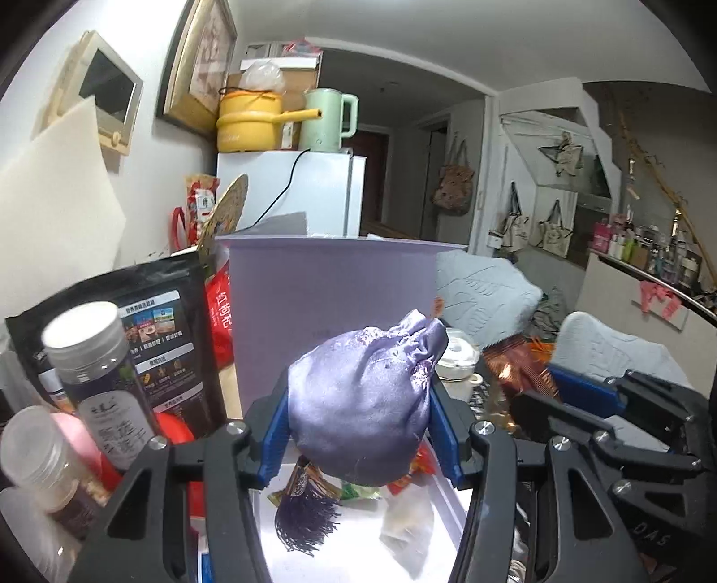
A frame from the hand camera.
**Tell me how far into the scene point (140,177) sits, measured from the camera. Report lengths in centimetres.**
40 centimetres.

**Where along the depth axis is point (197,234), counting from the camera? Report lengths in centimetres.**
61 centimetres.

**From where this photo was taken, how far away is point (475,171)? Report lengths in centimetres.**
183 centimetres.

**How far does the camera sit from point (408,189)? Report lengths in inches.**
128 inches.

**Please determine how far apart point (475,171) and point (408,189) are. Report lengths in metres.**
1.52 metres.

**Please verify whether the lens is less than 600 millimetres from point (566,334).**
Yes.

